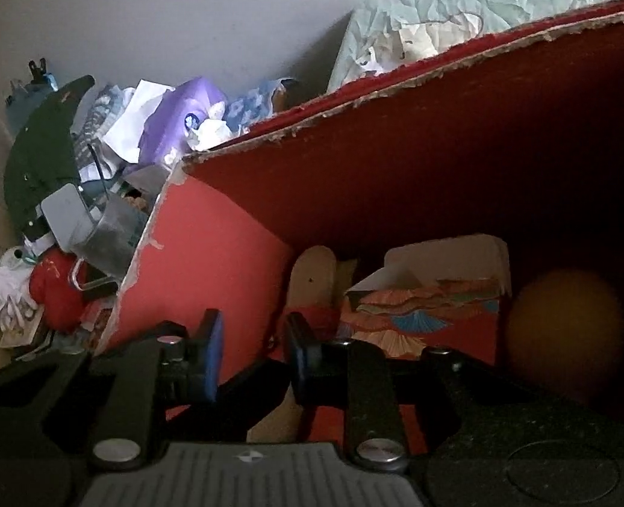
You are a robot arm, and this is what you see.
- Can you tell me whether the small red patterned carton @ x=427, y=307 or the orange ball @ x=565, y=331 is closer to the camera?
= orange ball
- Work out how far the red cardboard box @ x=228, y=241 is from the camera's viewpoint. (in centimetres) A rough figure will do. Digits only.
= 25
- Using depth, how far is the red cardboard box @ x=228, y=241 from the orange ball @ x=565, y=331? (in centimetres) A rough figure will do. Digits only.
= 18
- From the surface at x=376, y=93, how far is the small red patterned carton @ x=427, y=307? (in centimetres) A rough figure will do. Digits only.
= 9
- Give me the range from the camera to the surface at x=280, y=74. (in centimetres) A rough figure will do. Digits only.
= 63
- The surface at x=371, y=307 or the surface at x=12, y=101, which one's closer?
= surface at x=371, y=307
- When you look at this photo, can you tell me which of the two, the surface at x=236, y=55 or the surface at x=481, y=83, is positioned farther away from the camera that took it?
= surface at x=236, y=55
